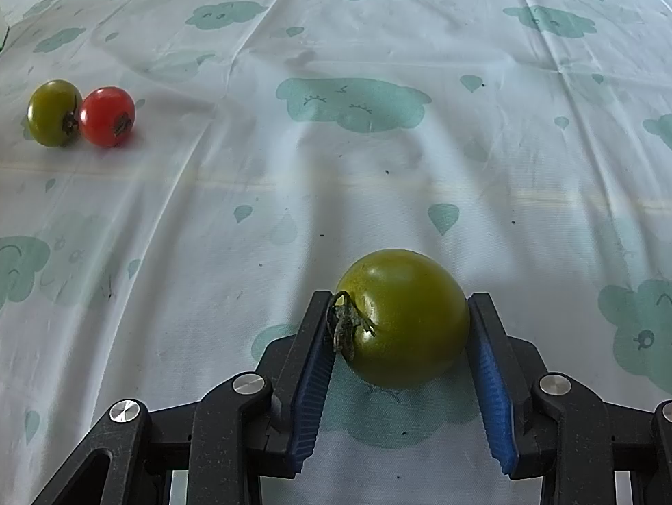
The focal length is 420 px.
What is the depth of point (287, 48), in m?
0.227
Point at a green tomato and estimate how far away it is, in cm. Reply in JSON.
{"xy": [402, 311], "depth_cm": 9.6}
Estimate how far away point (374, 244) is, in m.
0.145
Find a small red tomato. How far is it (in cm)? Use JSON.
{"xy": [106, 116], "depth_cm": 16.4}
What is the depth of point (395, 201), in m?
0.157
